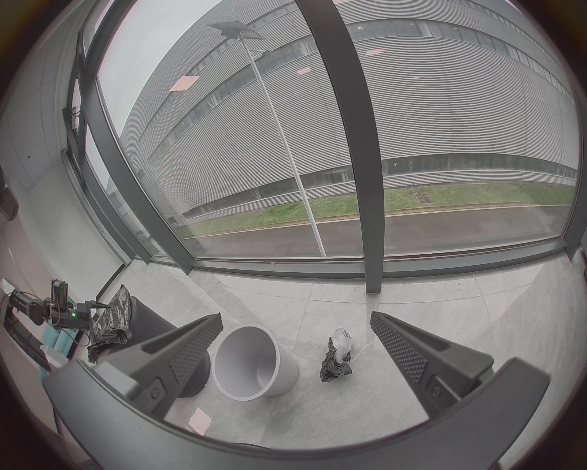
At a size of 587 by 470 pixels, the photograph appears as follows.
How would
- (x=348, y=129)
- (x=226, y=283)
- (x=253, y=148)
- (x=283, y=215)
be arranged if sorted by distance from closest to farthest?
(x=348, y=129) < (x=253, y=148) < (x=283, y=215) < (x=226, y=283)

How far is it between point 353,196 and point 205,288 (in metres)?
1.122

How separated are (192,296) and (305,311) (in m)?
0.868

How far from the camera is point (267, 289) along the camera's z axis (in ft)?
2.788

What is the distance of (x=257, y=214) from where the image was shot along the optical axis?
750mm

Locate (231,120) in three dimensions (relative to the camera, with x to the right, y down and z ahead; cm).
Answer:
(-22.9, -42.5, 48.3)

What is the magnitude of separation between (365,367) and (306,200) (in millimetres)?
657

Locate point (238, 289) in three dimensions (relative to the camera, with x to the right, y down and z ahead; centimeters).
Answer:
(-34.3, 33.3, 92.3)

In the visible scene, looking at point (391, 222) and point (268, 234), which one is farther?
point (268, 234)

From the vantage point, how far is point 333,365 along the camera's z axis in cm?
39.1

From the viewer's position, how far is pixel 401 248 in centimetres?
62.4

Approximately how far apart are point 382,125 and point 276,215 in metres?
0.544

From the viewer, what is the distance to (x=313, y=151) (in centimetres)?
49.2

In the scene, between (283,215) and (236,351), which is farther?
(283,215)

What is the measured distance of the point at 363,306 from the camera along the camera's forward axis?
599 millimetres

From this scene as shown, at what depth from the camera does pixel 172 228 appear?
110.5 cm

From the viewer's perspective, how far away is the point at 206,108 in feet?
1.532

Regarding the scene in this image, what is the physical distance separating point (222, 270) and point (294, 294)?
24.76 inches

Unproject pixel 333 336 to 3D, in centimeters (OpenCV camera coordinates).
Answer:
(14.1, 35.3, 49.1)

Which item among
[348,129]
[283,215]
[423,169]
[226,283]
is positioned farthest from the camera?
[226,283]

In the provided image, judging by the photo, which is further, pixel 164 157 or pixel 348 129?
pixel 164 157

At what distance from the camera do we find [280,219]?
73.4 cm

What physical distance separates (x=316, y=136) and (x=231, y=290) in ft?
3.086
